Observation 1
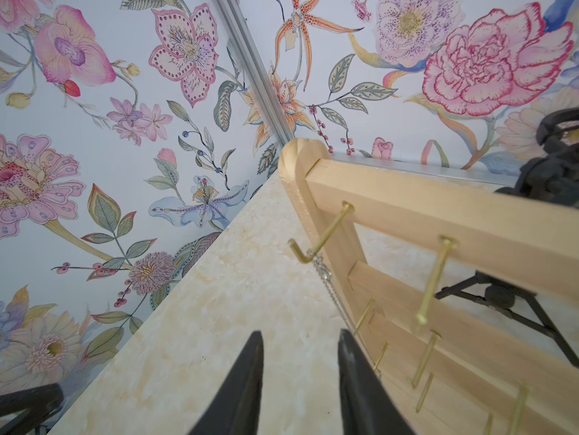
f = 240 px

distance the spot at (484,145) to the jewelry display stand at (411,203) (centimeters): 41
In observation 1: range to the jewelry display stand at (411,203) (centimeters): 8
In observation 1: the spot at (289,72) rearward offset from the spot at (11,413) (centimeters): 37
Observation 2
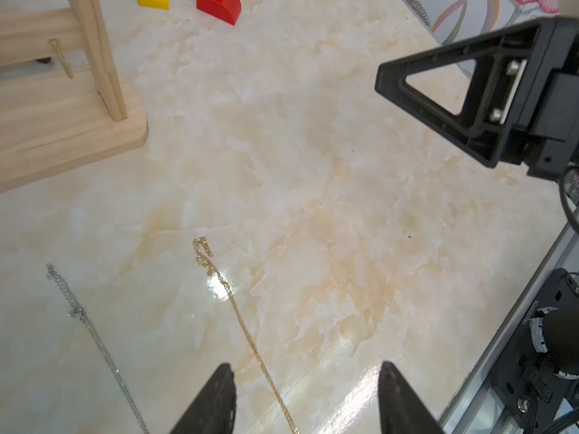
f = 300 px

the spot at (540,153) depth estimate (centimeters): 13
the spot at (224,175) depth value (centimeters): 30
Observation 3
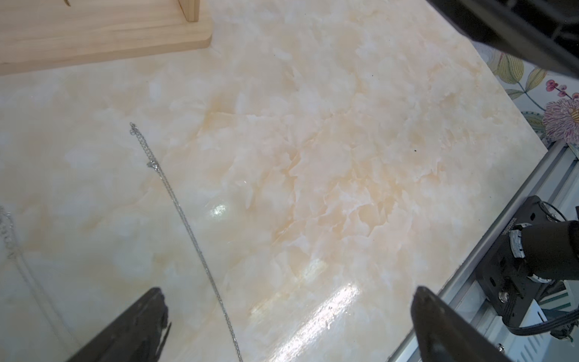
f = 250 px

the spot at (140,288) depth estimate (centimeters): 19
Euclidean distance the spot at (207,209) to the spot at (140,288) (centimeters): 7
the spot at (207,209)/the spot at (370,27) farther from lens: spot at (370,27)
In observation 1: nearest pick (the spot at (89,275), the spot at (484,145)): spot at (484,145)
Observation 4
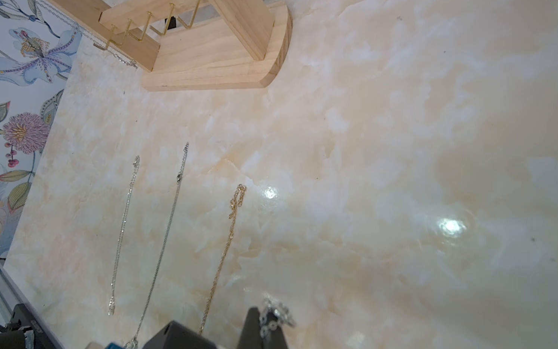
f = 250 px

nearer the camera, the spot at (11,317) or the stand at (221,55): stand at (221,55)
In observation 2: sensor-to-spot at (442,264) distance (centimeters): 33
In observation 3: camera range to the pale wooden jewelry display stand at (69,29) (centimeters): 21
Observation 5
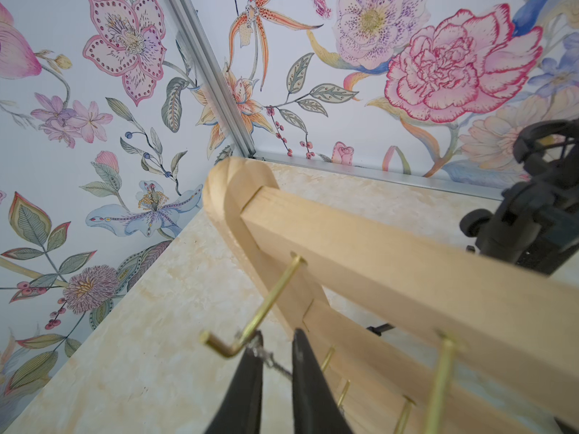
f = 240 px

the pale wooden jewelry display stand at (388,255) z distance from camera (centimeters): 6
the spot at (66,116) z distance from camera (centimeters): 36
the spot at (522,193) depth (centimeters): 14
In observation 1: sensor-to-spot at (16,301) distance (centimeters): 40
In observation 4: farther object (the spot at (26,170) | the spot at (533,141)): spot at (26,170)
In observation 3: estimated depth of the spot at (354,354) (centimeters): 24
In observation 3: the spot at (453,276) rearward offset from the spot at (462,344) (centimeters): 23
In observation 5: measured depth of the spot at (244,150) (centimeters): 64
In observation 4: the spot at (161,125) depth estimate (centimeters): 34
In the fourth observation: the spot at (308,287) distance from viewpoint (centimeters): 20
